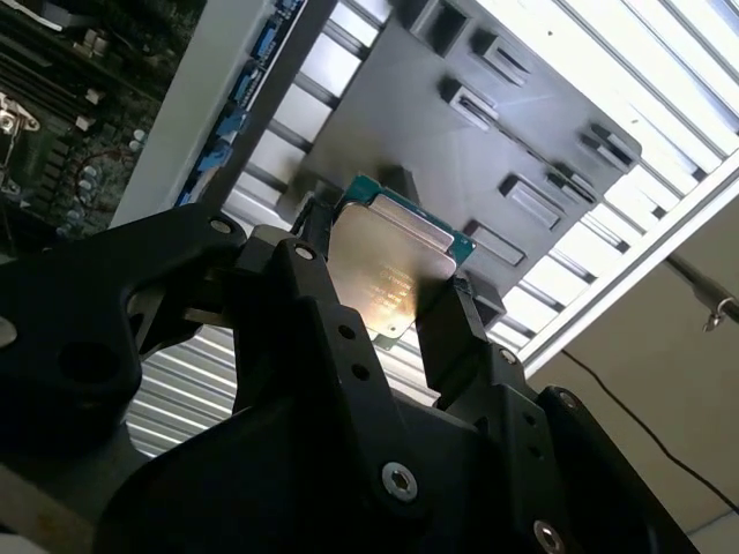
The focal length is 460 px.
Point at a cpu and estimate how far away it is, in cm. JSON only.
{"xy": [389, 268], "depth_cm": 14.1}
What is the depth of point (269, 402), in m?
0.078
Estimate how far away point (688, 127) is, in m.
0.355
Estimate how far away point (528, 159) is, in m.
0.356
